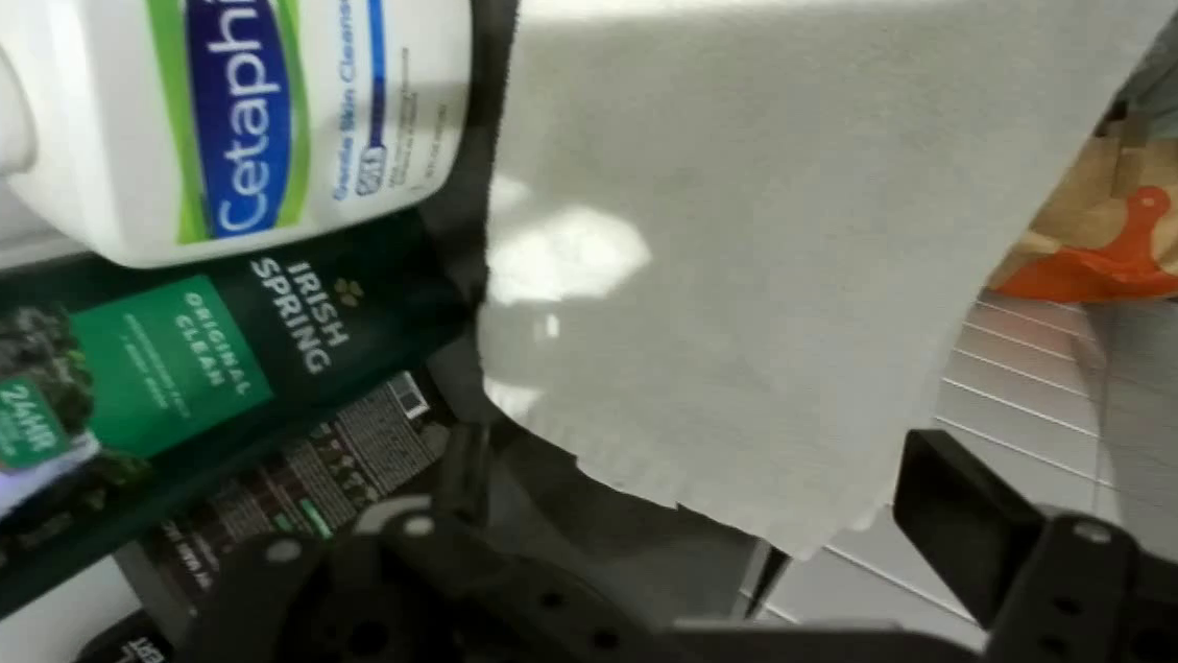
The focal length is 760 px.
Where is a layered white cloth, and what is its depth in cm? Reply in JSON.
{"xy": [771, 262], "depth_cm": 23.3}
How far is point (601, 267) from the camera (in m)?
0.263
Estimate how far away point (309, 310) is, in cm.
26.7
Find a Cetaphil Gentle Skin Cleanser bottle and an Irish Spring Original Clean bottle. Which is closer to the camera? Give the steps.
Cetaphil Gentle Skin Cleanser bottle: at (240, 115), depth ≈ 21.1 cm
Irish Spring Original Clean bottle: at (231, 346), depth ≈ 24.2 cm
Depths: 21.1 < 24.2
Closer to the camera: Cetaphil Gentle Skin Cleanser bottle
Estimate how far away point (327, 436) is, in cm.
30.8
